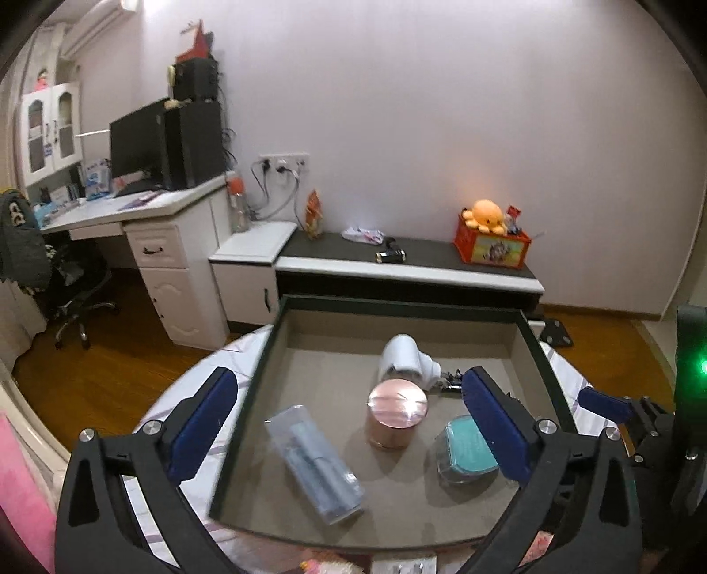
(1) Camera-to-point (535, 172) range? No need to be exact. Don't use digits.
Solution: One thousand thirty millimetres.
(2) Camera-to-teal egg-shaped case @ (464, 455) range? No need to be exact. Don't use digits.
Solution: One hundred sixty-five millimetres.
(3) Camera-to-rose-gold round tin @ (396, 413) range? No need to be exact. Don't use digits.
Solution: One hundred eighty-three millimetres.
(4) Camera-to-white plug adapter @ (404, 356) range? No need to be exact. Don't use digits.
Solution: Two hundred twenty-eight millimetres.
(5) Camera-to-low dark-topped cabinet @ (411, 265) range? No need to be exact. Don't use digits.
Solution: One thousand eighty-three millimetres.
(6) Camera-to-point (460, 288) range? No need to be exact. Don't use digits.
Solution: One thousand twenty-one millimetres.
